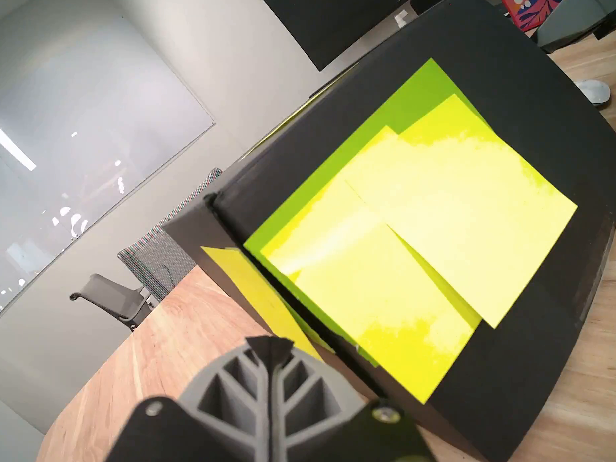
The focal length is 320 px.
Looking at the image, the yellow-green sticky note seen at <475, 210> is positioned relative to the box seen at <499, 382> in this vertical direction: up.
To bring the box seen at <499, 382> to the horizontal middle of the image, push it to the left.
Centring the yellow-green sticky note horizontally in the photo means moving it to the left.
